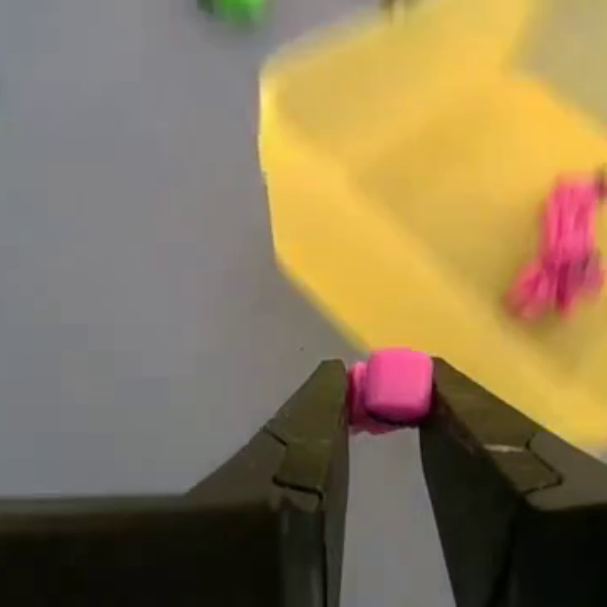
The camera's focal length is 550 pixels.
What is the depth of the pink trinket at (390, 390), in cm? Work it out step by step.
Actual size ≈ 1.4 cm
Edges: (390, 349), (390, 430)
Apparent size = 430 - 349 = 81 px
Depth = focal length * actual size / apparent size = 550 * 1.4 / 81 = 9.5 cm
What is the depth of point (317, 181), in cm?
13.1
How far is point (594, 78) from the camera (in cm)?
24.5
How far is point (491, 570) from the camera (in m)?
0.07
